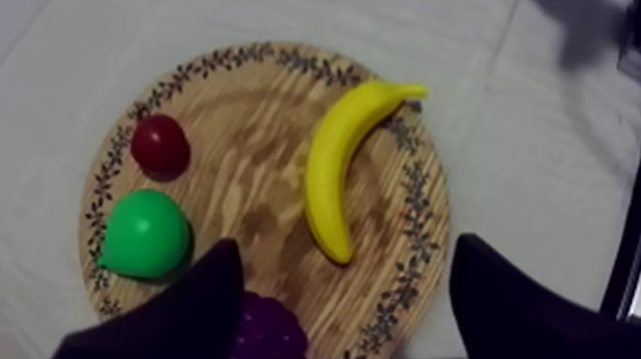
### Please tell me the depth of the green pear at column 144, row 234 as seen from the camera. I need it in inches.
12.5 inches

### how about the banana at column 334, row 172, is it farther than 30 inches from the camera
nope

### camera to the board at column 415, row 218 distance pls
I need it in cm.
34.3 centimetres

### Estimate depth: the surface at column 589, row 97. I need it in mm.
361 millimetres

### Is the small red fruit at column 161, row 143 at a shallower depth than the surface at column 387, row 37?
yep

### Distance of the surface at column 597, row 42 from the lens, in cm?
38.0 centimetres

